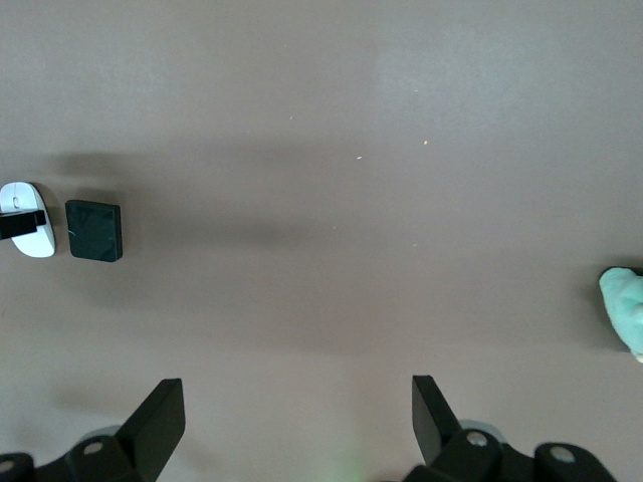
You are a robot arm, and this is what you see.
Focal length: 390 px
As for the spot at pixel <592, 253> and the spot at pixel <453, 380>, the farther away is the spot at pixel <453, 380>.
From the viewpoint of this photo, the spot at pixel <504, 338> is 21.5 inches away.
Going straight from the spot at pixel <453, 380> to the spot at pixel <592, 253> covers 10.1 inches.
